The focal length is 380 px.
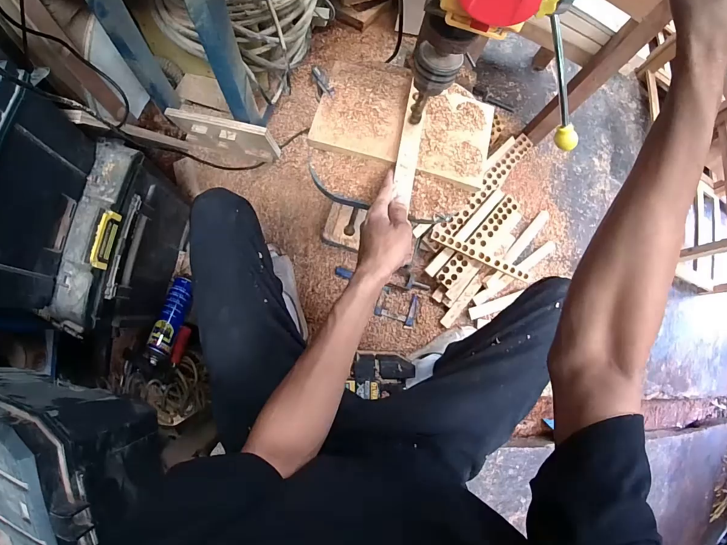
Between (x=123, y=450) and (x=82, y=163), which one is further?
(x=82, y=163)

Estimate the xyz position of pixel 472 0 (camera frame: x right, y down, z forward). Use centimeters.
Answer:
(4.8, -12.4, 13.4)

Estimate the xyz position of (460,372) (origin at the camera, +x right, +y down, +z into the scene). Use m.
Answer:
(0.135, 0.143, 0.507)

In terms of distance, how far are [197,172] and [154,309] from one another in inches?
15.10

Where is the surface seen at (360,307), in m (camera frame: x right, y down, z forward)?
(-0.004, 0.038, 0.403)

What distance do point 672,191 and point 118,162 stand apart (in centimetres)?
72.2

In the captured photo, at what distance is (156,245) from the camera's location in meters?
0.734

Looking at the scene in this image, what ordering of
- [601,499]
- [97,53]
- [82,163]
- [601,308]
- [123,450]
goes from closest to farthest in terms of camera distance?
[601,499] → [601,308] → [123,450] → [82,163] → [97,53]

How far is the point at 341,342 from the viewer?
1.287ft

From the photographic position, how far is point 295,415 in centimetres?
35.1

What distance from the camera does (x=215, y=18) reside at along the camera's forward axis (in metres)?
0.464

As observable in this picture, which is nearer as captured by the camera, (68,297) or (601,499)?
(601,499)

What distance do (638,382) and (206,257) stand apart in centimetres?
48.5

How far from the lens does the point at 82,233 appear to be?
49.3cm

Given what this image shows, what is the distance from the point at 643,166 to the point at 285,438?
1.254ft

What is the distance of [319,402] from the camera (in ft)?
1.213

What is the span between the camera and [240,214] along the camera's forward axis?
48.5 centimetres

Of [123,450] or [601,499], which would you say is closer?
[601,499]

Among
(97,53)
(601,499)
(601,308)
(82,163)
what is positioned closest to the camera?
(601,499)

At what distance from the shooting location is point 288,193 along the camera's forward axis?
3.044 ft

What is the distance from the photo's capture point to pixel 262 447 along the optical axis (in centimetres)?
33.5

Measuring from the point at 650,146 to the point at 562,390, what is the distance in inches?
7.78

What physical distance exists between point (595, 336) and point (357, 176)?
1.230ft
